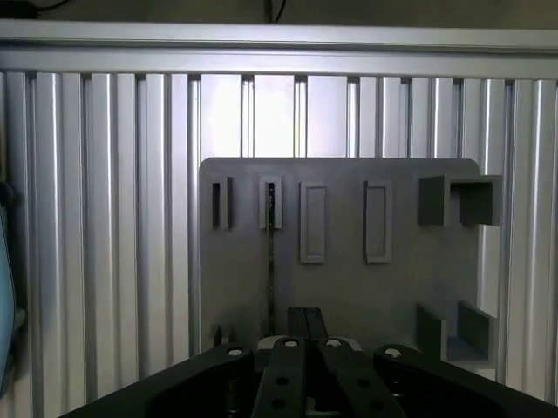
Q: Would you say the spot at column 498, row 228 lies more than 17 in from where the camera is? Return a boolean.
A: False
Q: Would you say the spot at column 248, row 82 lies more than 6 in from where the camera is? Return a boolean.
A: True
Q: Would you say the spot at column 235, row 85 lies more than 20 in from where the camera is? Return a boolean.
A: False
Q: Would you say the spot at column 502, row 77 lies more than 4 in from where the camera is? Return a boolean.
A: True
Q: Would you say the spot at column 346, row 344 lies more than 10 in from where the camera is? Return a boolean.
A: False
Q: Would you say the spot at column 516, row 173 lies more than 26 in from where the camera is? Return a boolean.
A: False
